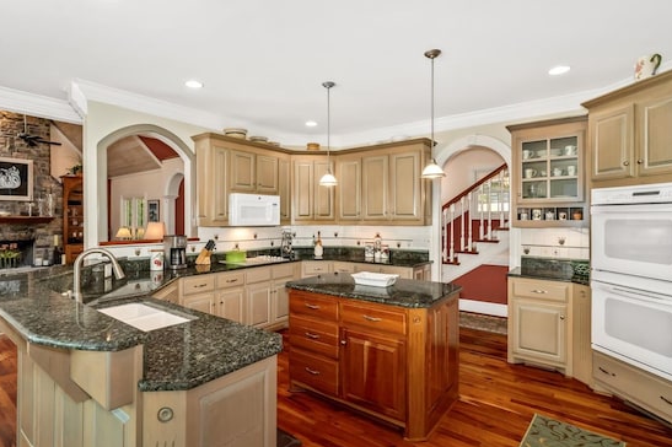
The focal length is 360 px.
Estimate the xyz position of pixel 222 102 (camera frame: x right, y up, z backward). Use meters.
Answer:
(-1.30, 1.39, -4.08)

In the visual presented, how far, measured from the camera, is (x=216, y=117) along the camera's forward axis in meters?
4.58

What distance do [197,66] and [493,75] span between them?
269 centimetres

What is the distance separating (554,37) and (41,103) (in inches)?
190

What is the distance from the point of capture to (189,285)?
11.8 feet

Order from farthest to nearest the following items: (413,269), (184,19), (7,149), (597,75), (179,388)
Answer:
(7,149) → (413,269) → (597,75) → (184,19) → (179,388)

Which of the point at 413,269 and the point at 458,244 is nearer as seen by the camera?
the point at 413,269

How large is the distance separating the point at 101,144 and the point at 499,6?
3.65 metres

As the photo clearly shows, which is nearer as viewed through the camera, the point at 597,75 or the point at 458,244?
the point at 597,75

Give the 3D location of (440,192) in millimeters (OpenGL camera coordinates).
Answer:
(1383, 419, -4943)

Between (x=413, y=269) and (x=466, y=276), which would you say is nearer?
(x=413, y=269)

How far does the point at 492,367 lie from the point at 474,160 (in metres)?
5.33

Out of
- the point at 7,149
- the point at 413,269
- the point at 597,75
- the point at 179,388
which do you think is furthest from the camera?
the point at 7,149

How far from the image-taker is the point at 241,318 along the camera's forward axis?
422cm

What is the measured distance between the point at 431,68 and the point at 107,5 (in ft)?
8.18

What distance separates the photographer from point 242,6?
7.31ft

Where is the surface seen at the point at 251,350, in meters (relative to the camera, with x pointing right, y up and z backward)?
(-0.33, -0.49, -1.38)

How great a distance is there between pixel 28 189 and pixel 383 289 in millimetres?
8620

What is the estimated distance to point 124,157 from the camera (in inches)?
320

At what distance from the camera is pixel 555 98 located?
4117 mm

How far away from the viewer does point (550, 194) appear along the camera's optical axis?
12.9 feet

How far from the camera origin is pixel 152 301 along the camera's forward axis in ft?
7.26

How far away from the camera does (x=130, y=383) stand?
113cm
